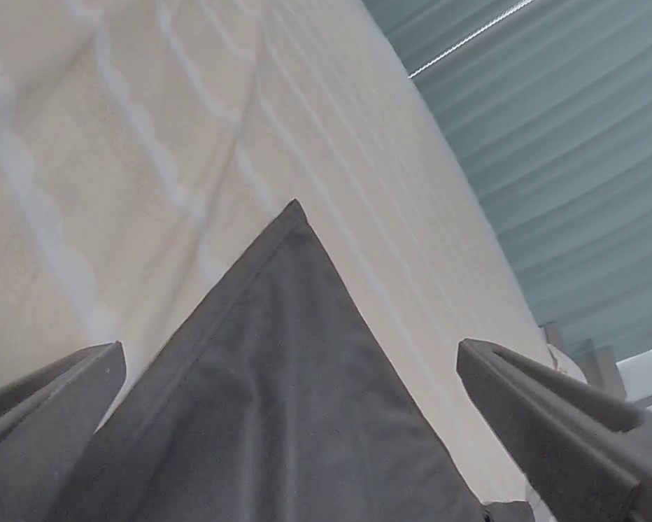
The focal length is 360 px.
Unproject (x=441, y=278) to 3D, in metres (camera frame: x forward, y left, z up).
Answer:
(0.518, -0.164, -0.029)

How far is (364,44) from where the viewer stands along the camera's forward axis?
28.07 inches

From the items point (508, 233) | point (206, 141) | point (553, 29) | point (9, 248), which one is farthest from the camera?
point (508, 233)

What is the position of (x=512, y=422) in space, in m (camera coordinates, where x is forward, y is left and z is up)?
(0.078, -0.042, -0.038)

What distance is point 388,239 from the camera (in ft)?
1.342

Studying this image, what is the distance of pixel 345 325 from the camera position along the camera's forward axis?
0.273m

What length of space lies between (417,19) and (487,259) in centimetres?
107.4

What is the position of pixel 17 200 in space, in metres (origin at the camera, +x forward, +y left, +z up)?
(0.116, 0.125, 0.018)

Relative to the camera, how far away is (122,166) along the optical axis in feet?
0.533

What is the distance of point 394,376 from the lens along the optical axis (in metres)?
0.304

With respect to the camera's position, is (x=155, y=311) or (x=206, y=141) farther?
(x=206, y=141)

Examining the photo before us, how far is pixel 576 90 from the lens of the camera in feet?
3.914

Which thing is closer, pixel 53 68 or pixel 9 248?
pixel 9 248

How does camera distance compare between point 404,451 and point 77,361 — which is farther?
point 404,451

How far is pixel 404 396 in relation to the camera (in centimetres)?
30.8

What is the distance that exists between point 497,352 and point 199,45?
0.282 m

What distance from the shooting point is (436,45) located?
131.4cm

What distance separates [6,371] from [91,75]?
0.153m

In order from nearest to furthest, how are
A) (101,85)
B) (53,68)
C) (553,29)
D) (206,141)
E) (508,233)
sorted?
(53,68) < (101,85) < (206,141) < (553,29) < (508,233)

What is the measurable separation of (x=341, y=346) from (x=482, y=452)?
311mm

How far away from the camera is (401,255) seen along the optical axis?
1.381ft

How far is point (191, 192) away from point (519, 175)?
5.095ft

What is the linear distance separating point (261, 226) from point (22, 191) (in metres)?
0.147
